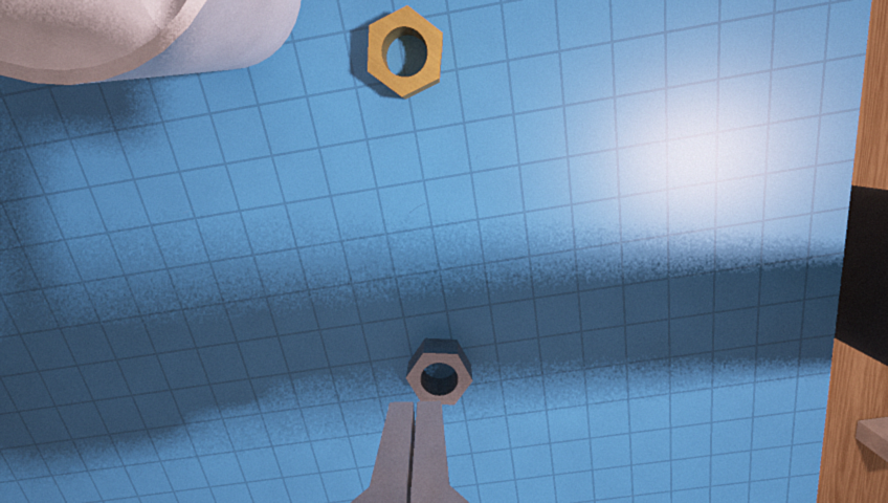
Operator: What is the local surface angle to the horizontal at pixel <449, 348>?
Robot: 89°
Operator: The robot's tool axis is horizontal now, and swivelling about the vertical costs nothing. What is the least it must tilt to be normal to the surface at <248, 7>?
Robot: 10°
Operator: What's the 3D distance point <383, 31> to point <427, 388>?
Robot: 15 centimetres
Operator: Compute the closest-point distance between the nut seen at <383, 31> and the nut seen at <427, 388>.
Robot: 10 centimetres
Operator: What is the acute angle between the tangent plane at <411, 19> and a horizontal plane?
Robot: 0°
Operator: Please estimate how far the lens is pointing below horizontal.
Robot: 74°
